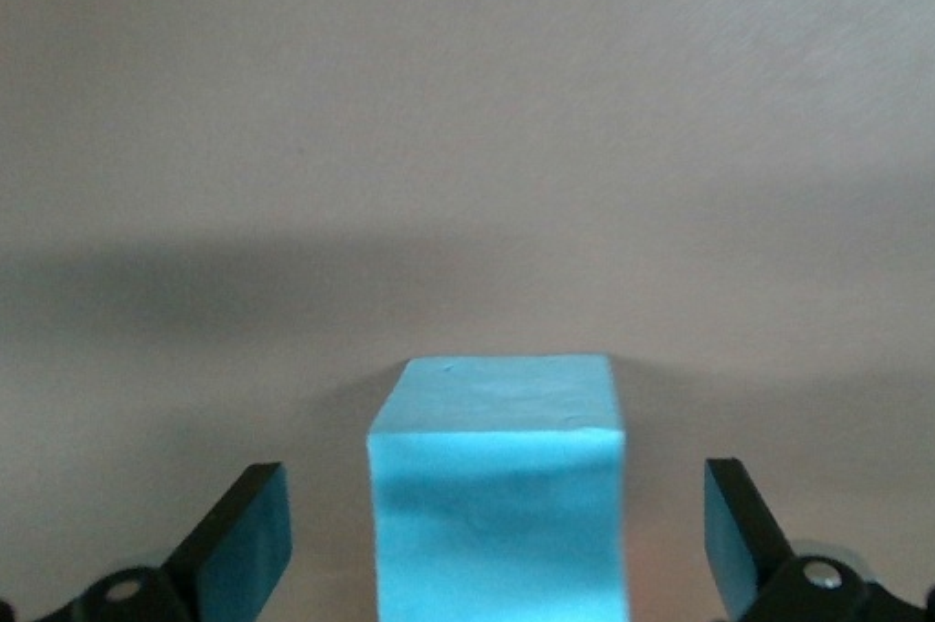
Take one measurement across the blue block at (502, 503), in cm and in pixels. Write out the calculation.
Actual size ≈ 5.8 cm
Endpoints: (373, 507), (622, 500)
Size in pixels = √((622 - 373)² + (507 - 500)²) = 249 px
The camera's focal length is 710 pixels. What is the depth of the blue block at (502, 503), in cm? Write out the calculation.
Depth = focal length · actual size / size in pixels = 710 · 5.8 / 249 = 16.5 cm
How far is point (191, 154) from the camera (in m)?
0.219
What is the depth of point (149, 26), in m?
0.215
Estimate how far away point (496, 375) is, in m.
0.205
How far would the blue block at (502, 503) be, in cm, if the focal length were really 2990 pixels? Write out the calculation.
Depth = focal length · actual size / size in pixels = 2990 · 5.8 / 249 = 69.6 cm
